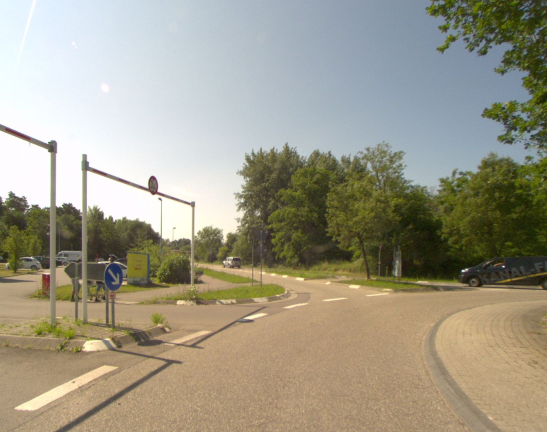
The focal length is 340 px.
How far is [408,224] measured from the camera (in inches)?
1266

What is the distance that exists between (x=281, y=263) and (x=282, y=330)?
1905 inches

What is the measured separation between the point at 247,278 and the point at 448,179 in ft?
64.0

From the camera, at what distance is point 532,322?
349 inches

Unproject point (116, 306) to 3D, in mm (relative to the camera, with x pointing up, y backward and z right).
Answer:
(-3502, -12147, -6191)

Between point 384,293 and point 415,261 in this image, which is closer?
point 384,293

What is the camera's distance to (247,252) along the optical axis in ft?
195

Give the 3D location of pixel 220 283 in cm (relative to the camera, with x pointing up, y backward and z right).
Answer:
(-529, -2571, -428)

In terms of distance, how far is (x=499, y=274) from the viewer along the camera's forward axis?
68.5ft

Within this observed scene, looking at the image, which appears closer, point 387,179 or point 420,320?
point 420,320

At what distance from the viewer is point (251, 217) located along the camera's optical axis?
2168 inches

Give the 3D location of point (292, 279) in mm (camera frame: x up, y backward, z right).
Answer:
(-5321, -27891, 1439)

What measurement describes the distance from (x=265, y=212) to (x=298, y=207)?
8.78m

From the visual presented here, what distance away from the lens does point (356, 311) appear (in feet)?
36.9

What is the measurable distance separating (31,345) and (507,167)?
2827 centimetres

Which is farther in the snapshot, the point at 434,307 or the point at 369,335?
the point at 434,307

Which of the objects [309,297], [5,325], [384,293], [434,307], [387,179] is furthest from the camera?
[387,179]

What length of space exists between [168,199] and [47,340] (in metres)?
6.31

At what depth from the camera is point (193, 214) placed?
13265 millimetres

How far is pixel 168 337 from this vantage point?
6.99m

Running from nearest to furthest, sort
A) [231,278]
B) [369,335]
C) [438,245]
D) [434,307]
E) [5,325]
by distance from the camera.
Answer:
[369,335] < [5,325] < [434,307] < [231,278] < [438,245]

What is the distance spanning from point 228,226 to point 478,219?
41.9 m

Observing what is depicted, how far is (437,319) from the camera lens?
388 inches
